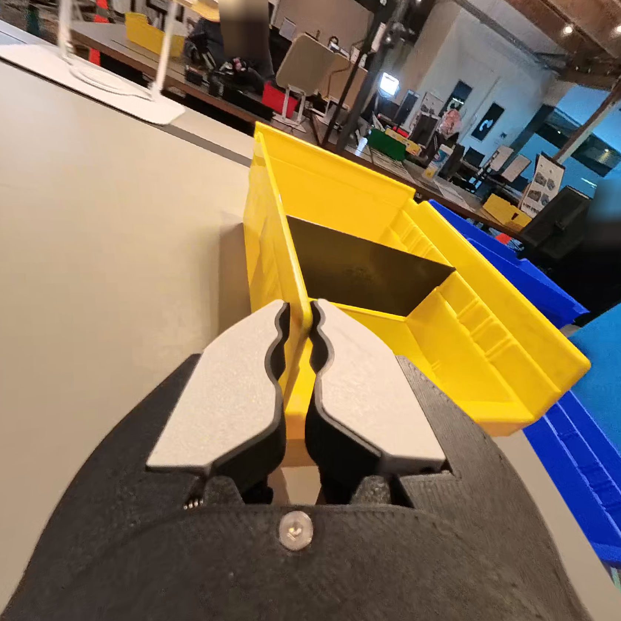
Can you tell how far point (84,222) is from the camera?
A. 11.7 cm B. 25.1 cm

B.

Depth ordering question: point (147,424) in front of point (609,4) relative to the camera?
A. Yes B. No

A.

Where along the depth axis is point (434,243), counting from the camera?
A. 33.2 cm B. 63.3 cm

A.

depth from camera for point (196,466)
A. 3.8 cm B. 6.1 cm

B.

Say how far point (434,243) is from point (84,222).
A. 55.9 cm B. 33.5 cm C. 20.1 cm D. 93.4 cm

B.

